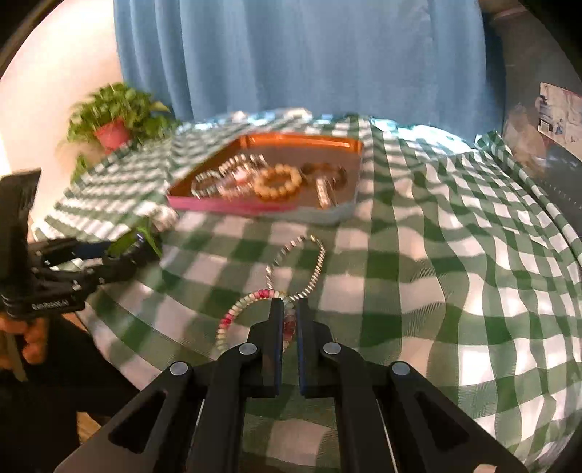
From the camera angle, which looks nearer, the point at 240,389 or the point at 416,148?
the point at 240,389

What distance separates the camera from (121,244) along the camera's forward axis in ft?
0.573

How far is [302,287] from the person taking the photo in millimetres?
163

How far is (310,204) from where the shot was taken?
24.2 centimetres

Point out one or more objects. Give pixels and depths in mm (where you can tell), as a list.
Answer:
- red pot [112, 135]
- leafy plant [120, 106]
- blue curtain [309, 55]: 391 mm

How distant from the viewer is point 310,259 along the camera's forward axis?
18.2cm

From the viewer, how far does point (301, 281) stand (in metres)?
0.168

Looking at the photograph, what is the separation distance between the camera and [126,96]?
1.418 feet

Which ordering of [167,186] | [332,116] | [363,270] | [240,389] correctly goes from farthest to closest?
[332,116], [167,186], [363,270], [240,389]

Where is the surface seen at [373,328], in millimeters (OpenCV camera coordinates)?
(53, 52, 130)

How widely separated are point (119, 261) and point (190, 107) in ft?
2.271

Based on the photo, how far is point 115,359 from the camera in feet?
0.394

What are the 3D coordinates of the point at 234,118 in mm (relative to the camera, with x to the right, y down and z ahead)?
(-186, -433, 649)

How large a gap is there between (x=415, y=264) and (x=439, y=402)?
5.25 inches

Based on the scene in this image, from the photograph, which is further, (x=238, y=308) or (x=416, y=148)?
(x=416, y=148)

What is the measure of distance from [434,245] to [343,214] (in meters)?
0.093

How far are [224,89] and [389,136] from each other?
0.534 m

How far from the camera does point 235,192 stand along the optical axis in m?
0.272
